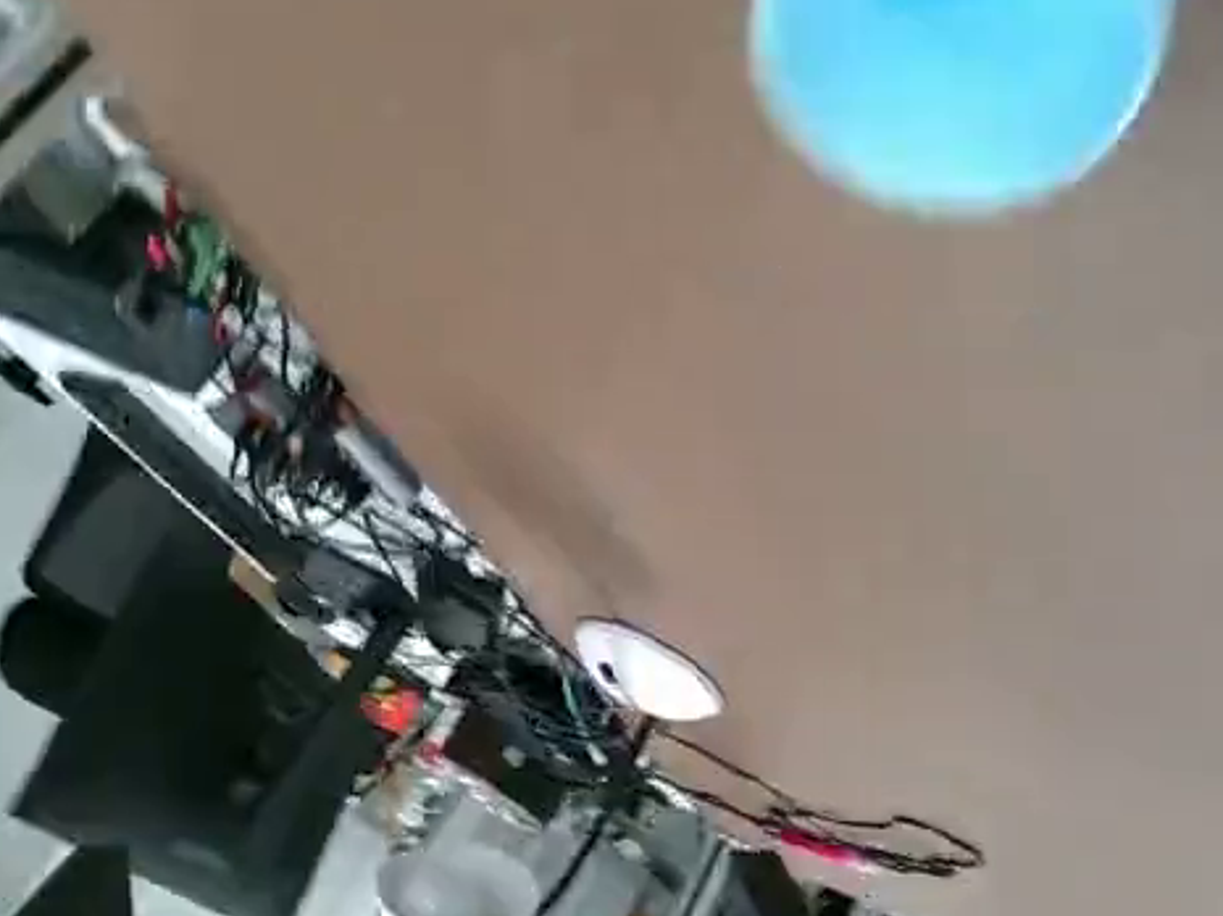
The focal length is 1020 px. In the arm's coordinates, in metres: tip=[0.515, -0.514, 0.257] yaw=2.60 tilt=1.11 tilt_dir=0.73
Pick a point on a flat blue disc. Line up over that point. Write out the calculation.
Flat blue disc: at (961, 32)
Where the gripper would land: (937, 32)
Error right in the picture ≈ 0.004 m
Error up in the picture ≈ 0.000 m
Picture right, in the arm's axes = (cos(yaw), sin(yaw)) = (cos(2.60), sin(2.60)) = (-0.857, 0.516)
Picture up, in the arm's axes = (-sin(yaw), cos(yaw)) = (-0.516, -0.857)
Move = error right × picture right + error up × picture up = 0.004 × (-0.857, 0.516) + 0.000 × (-0.516, -0.857) = (-0.003, 0.002) m
Target = tip + move = (0.515, -0.514) + (-0.003, 0.002) = (0.512, -0.512) m
Length of the move = √((-0.003)² + 0.002²) = 0.004 m
Lined up to begin with (within 0.02 m)? 0.004 < 0.02, so yes
